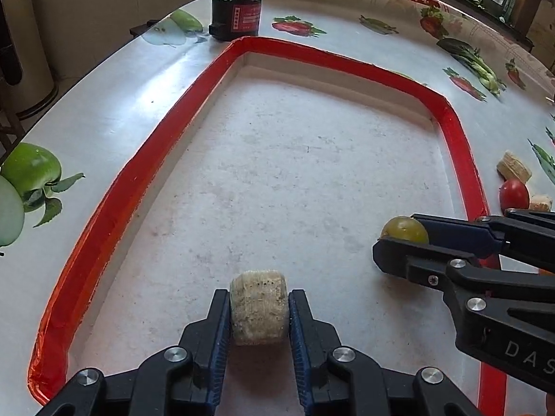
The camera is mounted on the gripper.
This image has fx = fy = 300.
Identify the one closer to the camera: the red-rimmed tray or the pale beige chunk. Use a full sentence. Of the red-rimmed tray and the pale beige chunk, nearest the camera position is the pale beige chunk.
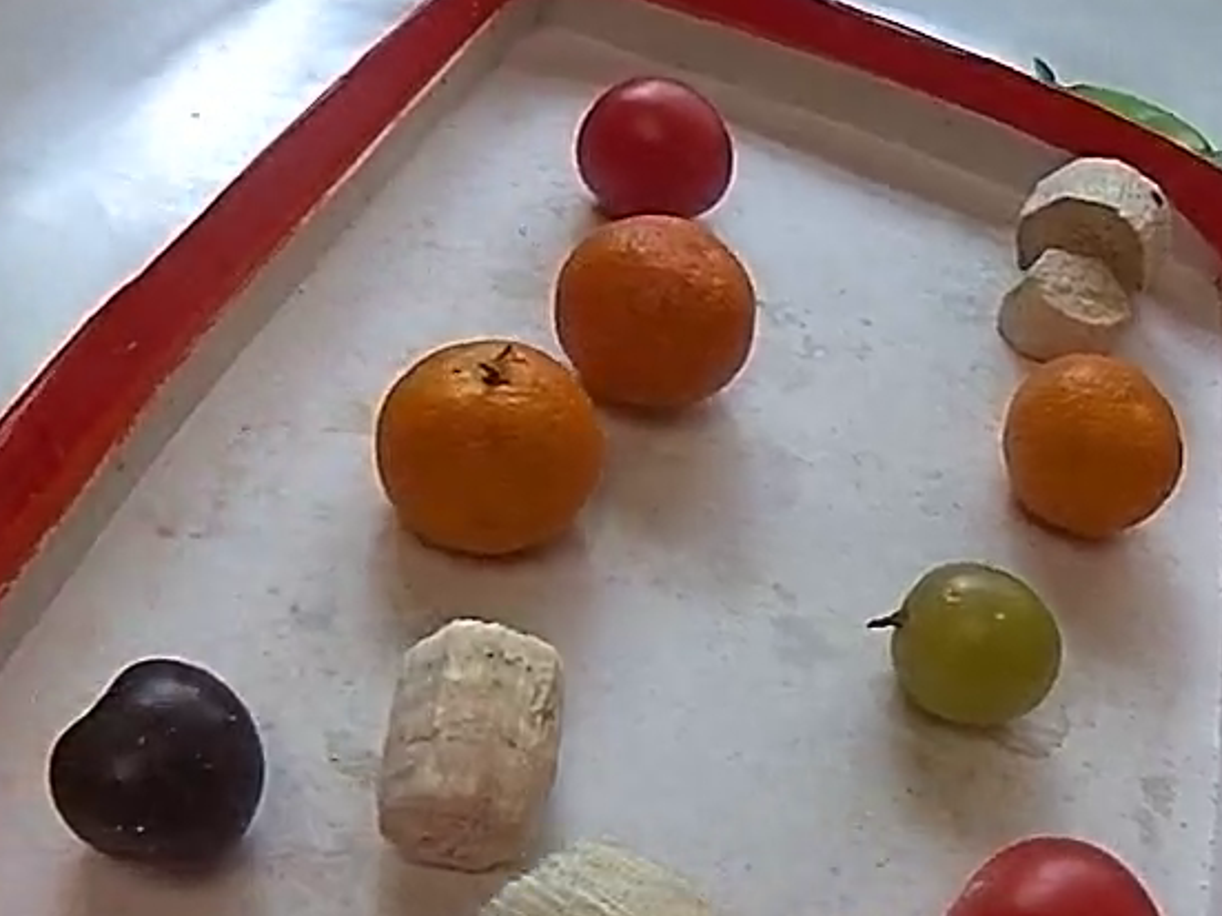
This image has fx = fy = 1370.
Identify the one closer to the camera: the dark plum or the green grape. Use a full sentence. Of the dark plum and the green grape, nearest the camera position is the dark plum.
